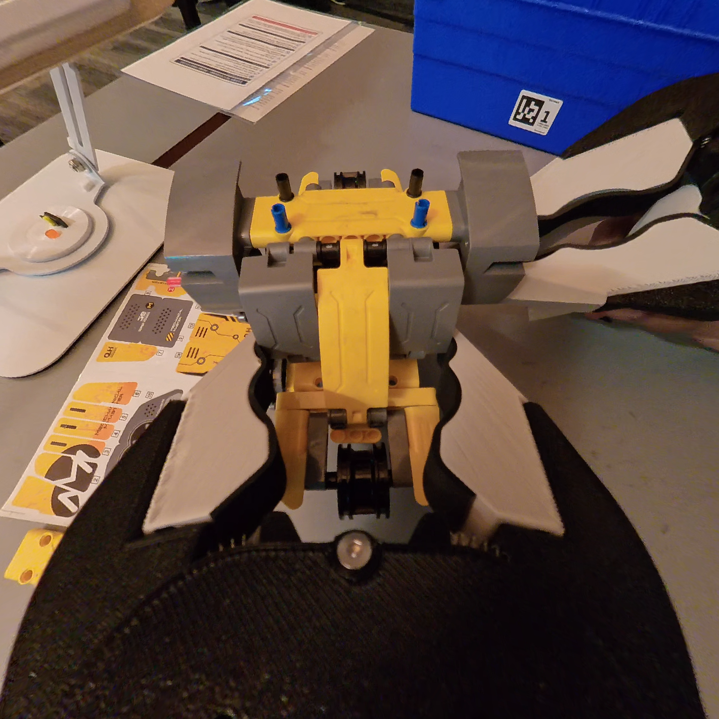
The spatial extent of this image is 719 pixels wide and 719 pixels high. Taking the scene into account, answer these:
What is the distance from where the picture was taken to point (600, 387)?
0.21 m

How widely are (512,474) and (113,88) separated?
1.880ft

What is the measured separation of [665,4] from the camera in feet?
1.05

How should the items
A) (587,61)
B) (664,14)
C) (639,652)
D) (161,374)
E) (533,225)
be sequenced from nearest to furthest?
1. (639,652)
2. (533,225)
3. (161,374)
4. (587,61)
5. (664,14)

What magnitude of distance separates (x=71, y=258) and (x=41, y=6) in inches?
6.38

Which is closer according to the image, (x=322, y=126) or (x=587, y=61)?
(x=587, y=61)

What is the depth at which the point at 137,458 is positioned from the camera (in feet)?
0.24

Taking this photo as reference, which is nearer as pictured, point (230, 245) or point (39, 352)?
point (230, 245)

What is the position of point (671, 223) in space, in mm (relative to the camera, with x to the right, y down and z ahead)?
(115, -50, 111)

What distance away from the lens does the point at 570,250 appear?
12.0 cm

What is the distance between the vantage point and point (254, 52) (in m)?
0.41

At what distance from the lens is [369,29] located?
446mm

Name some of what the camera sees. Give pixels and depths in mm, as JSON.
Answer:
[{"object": "yellow sticker sheet", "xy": [97, 408], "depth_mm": 201}, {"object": "grey worktop", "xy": [583, 408], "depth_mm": 205}, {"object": "yellow-and-grey plastic brick vehicle model", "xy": [352, 296], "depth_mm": 100}, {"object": "blue plastic bin", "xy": [545, 58], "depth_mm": 263}]

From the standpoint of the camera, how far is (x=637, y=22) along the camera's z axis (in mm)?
222

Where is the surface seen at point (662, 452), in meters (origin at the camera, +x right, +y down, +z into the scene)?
(0.193, 0.060, 0.192)

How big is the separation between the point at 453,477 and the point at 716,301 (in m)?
0.12

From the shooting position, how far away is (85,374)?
8.33 inches

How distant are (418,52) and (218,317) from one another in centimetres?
33.1
